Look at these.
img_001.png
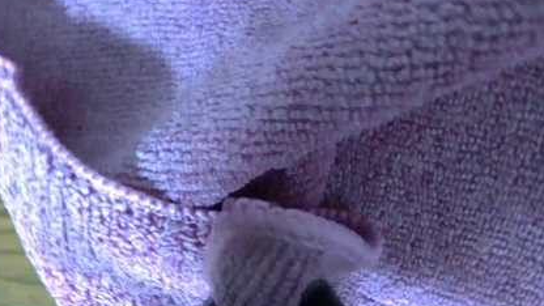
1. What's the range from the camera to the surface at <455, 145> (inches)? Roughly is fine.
4 in.
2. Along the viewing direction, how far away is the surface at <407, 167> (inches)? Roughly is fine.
4 in.
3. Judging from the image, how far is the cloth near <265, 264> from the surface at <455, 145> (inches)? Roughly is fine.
2 in.
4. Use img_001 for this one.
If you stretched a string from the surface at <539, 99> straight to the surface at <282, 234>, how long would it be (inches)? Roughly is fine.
2 in.
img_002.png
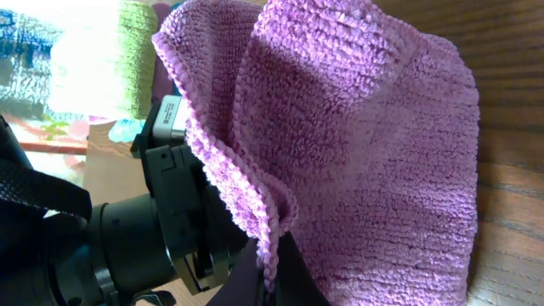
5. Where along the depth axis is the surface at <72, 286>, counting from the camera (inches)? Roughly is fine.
5 in.
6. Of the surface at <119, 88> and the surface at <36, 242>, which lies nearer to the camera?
The surface at <36, 242>.
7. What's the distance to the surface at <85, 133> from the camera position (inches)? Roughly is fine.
37 in.
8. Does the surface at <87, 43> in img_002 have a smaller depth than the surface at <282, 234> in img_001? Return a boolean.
False
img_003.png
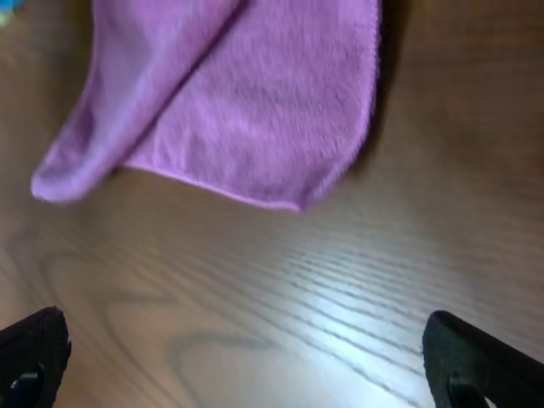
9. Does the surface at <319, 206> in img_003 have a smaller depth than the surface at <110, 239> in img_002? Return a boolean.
False
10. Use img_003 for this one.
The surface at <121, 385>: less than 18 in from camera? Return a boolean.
True
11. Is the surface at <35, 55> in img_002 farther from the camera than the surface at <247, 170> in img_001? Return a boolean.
True
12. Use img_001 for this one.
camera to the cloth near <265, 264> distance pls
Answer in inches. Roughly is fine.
3 in.
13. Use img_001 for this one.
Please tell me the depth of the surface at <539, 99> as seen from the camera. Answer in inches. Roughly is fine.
3 in.
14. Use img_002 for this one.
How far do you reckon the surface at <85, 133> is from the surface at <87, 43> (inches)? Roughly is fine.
31 in.
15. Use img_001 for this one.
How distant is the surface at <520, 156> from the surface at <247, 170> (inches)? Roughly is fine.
2 in.
